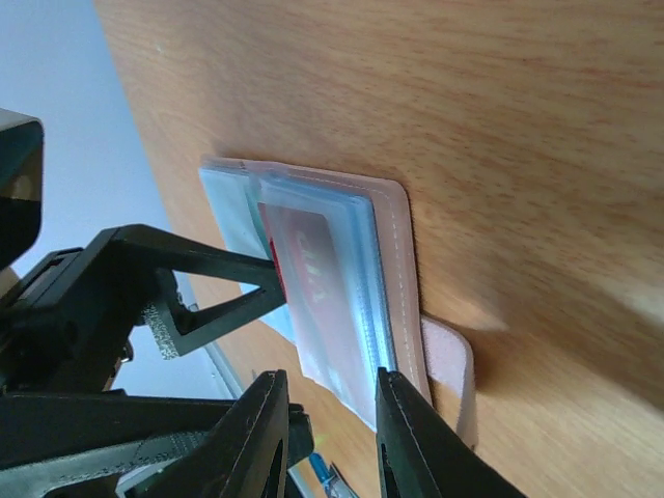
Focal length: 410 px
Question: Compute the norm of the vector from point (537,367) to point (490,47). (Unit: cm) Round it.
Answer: Approx. 7 cm

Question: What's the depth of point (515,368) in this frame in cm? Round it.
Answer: Approx. 9 cm

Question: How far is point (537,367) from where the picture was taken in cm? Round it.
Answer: Approx. 9 cm

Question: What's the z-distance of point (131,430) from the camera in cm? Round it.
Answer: Approx. 10 cm

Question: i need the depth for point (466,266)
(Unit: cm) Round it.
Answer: Approx. 10 cm

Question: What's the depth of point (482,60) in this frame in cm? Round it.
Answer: Approx. 7 cm

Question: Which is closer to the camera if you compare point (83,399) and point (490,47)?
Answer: Point (490,47)

